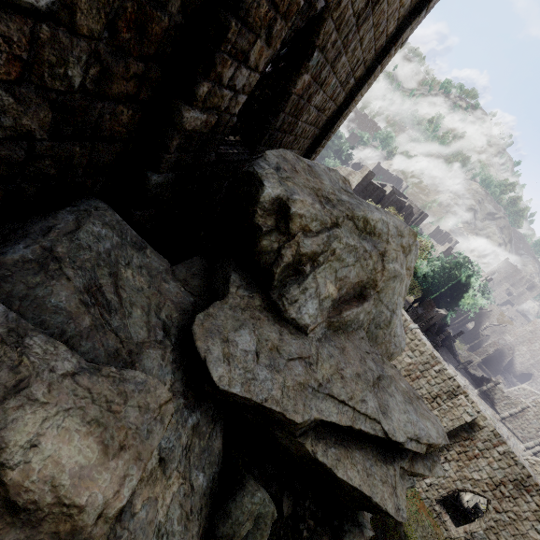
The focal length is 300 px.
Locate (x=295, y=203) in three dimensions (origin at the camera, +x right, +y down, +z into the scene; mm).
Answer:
(382, -986, 4403)

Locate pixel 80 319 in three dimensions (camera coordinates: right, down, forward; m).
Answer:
(-1.65, 0.44, 2.61)

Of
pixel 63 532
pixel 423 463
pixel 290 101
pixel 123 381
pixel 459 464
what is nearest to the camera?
pixel 63 532

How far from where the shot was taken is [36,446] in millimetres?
1533

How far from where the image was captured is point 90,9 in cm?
223

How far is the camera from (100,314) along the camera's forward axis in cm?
279

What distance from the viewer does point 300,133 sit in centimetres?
965

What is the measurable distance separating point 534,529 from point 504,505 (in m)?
1.32

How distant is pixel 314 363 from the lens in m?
4.50

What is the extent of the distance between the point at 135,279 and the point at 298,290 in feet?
7.90

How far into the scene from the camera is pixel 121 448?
1.78 metres

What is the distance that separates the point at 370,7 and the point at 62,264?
8.41 m

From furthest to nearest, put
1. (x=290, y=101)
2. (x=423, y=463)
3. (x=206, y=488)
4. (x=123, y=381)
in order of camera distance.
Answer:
(x=290, y=101) → (x=423, y=463) → (x=206, y=488) → (x=123, y=381)

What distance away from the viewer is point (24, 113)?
240 cm

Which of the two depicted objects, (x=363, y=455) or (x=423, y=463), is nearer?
(x=363, y=455)

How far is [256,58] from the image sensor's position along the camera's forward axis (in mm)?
3906

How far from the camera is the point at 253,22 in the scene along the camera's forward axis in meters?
3.33

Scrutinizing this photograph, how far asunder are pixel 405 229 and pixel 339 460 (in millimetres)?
5373

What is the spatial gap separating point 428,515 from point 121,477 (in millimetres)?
24432

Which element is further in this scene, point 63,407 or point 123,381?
point 123,381

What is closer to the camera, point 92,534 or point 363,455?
point 92,534

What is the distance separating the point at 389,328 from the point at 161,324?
6357 mm

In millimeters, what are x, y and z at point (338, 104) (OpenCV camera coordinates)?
(2511, -6047, 10855)
